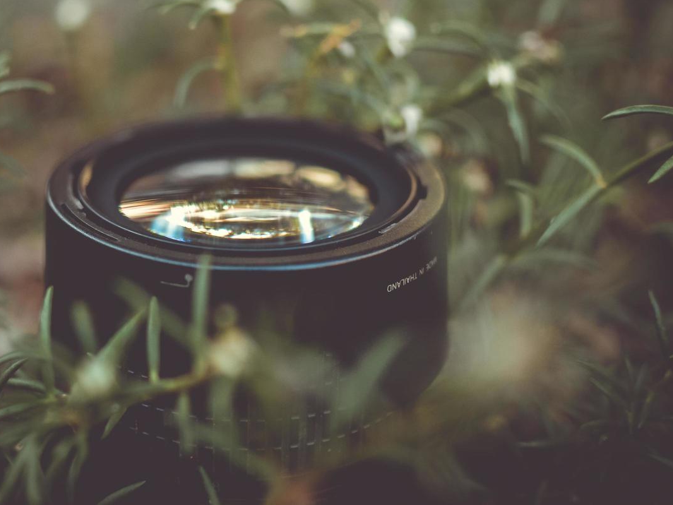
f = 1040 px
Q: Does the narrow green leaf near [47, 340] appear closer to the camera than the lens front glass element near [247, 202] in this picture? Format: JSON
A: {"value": true}
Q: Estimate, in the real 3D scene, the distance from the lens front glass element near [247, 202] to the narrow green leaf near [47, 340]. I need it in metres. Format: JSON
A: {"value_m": 0.054}
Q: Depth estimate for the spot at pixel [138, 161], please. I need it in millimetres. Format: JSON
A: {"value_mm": 204}
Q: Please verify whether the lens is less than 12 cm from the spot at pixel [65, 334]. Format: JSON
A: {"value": false}
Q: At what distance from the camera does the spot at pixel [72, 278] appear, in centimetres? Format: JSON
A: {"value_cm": 17.2}
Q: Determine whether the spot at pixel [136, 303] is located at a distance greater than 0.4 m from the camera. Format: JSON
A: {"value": false}
